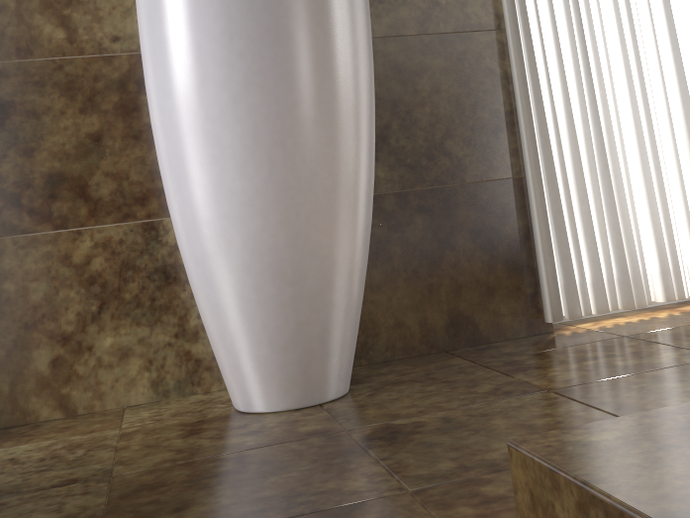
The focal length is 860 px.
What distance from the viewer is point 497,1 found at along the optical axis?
199 centimetres

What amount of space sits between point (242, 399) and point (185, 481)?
379mm

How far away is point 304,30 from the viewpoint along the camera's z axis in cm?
146

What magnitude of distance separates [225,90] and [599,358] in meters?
0.85

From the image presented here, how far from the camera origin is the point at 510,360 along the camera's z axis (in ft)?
5.78

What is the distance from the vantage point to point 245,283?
152cm

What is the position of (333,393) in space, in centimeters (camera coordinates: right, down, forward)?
(-2, 23, 161)

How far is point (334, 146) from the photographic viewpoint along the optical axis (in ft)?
4.94

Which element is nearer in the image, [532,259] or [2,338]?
[2,338]

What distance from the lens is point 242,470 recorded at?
4.08 ft

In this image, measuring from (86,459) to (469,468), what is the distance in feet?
2.10

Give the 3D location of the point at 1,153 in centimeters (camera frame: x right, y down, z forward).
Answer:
(-69, -22, 177)

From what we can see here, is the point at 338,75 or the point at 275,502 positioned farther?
the point at 338,75

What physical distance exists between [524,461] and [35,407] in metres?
1.34

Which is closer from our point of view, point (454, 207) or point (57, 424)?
point (57, 424)

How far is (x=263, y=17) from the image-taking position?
1433 millimetres

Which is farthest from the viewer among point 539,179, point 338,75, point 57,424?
point 539,179

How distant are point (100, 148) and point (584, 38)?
1139 millimetres

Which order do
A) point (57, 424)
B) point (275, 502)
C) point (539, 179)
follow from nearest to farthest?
point (275, 502) → point (57, 424) → point (539, 179)

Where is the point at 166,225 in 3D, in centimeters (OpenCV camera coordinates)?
(-37, -7, 184)

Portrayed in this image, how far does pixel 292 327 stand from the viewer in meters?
1.54

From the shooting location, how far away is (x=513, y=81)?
6.46ft

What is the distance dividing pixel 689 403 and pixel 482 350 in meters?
1.17
